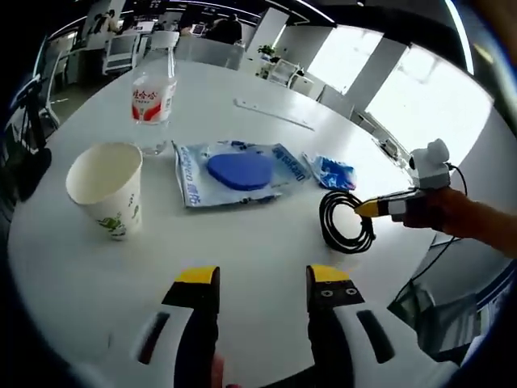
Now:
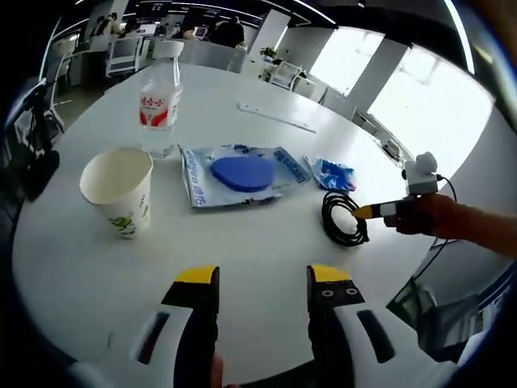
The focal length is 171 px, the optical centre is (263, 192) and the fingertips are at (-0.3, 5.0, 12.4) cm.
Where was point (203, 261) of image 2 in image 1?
[201, 262]
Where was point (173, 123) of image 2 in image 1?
[166, 117]
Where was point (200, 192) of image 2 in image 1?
[194, 190]
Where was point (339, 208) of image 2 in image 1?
[342, 207]
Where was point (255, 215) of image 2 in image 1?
[253, 215]
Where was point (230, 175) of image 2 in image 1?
[227, 172]
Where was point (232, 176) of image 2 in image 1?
[229, 174]
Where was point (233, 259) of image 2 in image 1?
[231, 260]
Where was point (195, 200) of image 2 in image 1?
[190, 199]
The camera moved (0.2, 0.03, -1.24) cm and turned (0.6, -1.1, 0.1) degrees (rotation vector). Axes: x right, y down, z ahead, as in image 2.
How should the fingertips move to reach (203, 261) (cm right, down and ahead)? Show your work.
Same point in image 1: (201, 262)
Lens distortion: too large to triangulate
Depth ≈ 16.5 cm
Right of the camera ≈ -6.4 cm
Down from the camera ≈ 7.4 cm
From the fingertips = (right, down, depth) - fingertips = (-6.4, 7.4, 16.5) - (-0.3, 5.0, 12.4) = (-6.1, 2.4, 4.1) cm
Between the fingers? no
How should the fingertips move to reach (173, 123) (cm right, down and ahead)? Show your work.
Same point in image 1: (166, 117)
Lens distortion: too large to triangulate
Depth ≈ 19.7 cm
Right of the camera ≈ -12.4 cm
Down from the camera ≈ -9.5 cm
From the fingertips = (right, down, depth) - fingertips = (-12.4, -9.5, 19.7) - (-0.3, 5.0, 12.4) = (-12.1, -14.5, 7.3) cm
Between the fingers? no
